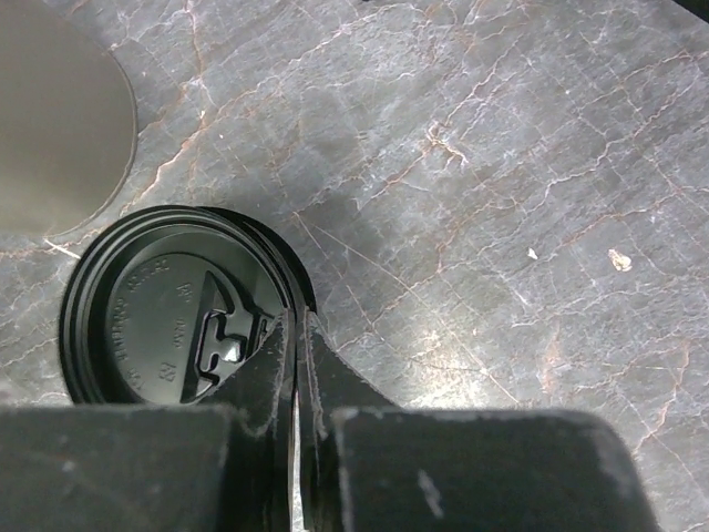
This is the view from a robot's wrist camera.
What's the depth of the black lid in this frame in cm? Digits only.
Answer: 17.7
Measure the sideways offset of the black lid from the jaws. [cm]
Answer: left by 4.1
